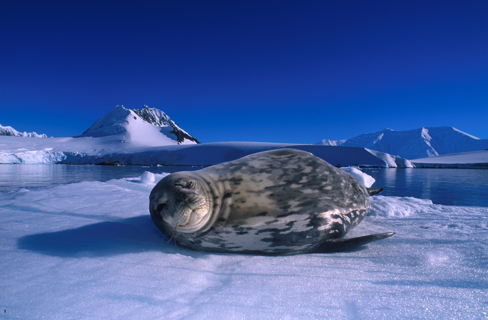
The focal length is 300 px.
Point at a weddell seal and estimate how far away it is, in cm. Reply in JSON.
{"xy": [262, 205], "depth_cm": 231.3}
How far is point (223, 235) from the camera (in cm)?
228.0
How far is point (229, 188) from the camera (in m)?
2.413
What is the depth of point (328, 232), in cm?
232.7
